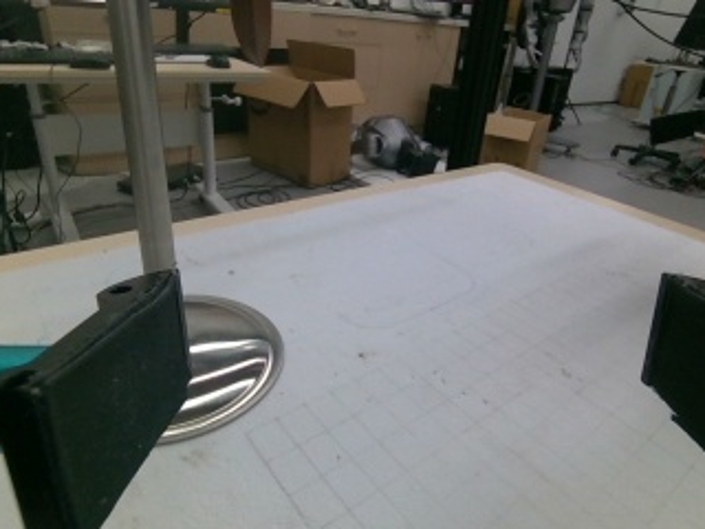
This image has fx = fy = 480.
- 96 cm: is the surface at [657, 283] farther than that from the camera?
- No.
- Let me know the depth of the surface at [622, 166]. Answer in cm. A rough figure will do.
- 343 cm.
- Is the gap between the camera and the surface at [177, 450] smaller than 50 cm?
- Yes.
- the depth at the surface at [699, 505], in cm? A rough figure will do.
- 25 cm.
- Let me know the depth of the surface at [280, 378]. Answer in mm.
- 316 mm.
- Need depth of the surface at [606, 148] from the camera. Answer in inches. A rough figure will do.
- 153 in.
